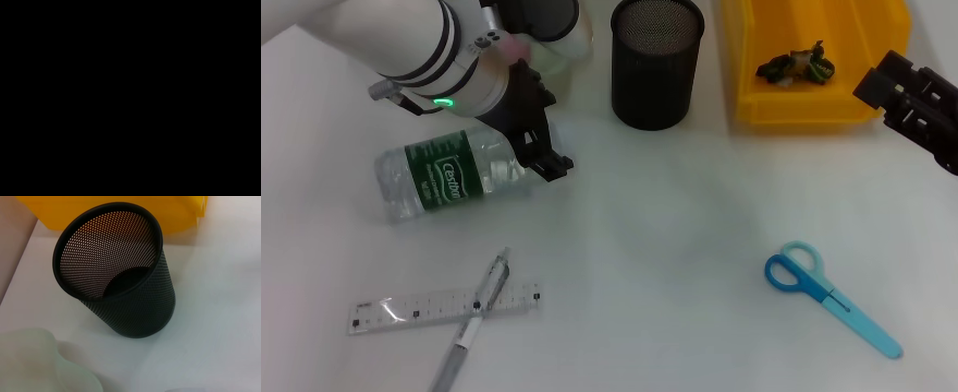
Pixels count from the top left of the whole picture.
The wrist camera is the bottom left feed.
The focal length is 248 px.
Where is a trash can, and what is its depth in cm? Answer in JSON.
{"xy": [122, 213], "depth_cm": 20.2}
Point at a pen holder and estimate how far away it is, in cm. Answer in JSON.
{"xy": [119, 274], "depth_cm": 27.8}
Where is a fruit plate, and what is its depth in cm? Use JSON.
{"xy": [41, 365], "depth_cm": 24.3}
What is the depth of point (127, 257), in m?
0.261
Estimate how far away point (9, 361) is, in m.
0.249
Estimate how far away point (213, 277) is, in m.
0.255
